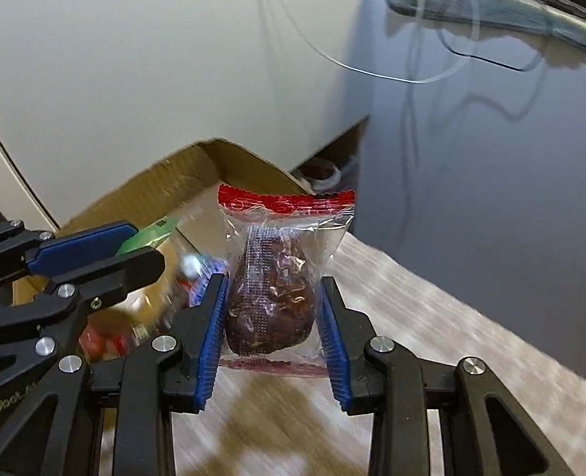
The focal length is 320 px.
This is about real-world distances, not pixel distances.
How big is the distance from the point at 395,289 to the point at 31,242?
246 millimetres

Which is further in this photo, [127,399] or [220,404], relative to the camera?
[220,404]

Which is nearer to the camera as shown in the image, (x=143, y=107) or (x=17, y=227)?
(x=17, y=227)

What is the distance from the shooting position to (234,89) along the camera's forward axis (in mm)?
372

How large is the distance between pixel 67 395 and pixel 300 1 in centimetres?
48.8

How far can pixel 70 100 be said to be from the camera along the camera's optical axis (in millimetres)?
227

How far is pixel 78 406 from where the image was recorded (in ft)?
0.164

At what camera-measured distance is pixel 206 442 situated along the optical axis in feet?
0.584

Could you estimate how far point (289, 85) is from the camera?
1.439ft

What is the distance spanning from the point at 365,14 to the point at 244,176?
427 mm

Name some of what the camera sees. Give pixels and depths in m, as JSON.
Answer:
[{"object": "patterned tabletop", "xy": [445, 341], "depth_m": 0.210}]

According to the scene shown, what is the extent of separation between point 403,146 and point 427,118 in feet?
0.329

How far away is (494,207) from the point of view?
0.552 metres

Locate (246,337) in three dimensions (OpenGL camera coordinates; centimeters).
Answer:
(-1.5, -3.3, -9.8)

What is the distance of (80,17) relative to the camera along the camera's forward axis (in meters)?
0.185

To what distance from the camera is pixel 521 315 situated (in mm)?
632

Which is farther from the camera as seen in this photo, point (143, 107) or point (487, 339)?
point (143, 107)

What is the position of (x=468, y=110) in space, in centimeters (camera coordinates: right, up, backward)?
(32.7, 22.2, -47.6)
